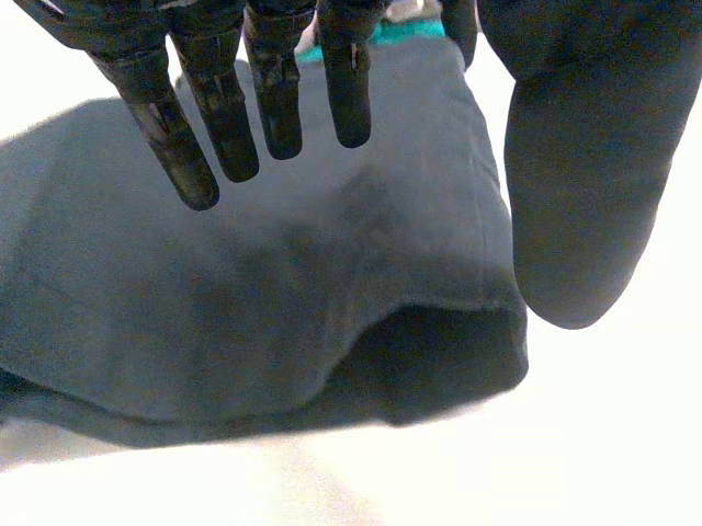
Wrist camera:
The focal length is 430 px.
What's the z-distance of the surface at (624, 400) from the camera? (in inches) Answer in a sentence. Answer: The distance between the lens and the surface at (624, 400) is 9.6 in.
